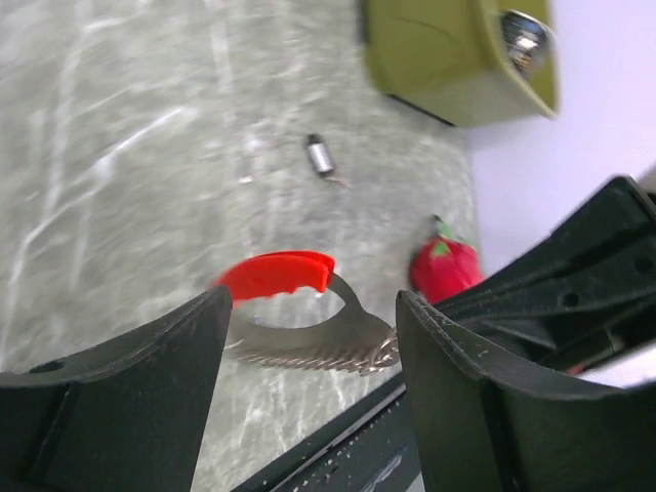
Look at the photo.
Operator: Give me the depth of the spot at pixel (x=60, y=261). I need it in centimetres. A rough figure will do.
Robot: The spot at pixel (x=60, y=261) sits about 24 cm away.
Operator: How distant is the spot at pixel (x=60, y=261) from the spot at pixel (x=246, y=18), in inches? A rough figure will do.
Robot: It comes to 11 in.
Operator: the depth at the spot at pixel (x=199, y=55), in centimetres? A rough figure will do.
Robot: The spot at pixel (x=199, y=55) sits about 33 cm away.
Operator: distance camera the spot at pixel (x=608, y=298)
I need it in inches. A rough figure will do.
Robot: Looks like 7 in.
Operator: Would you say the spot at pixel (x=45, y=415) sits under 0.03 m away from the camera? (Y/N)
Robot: N.
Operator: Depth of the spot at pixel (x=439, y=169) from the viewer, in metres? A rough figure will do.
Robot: Roughly 0.68 m from the viewpoint.
